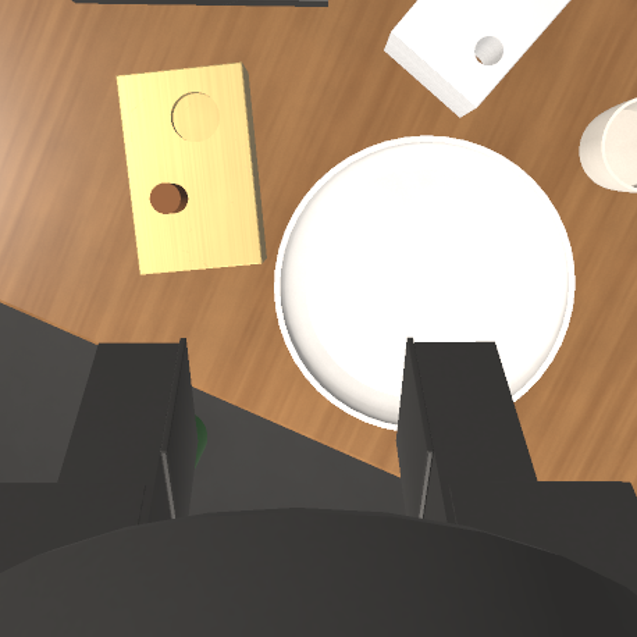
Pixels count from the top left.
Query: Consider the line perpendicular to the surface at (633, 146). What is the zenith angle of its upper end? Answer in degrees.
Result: 0
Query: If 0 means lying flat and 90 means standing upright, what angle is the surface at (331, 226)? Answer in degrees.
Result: 1
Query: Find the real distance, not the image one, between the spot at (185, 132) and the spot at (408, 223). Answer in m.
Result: 0.11
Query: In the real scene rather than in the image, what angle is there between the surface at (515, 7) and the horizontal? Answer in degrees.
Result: 0
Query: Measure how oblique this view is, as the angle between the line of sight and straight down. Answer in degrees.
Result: 9
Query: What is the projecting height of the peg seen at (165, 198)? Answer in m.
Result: 0.02
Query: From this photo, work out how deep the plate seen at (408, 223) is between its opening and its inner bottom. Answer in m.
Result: 0.01
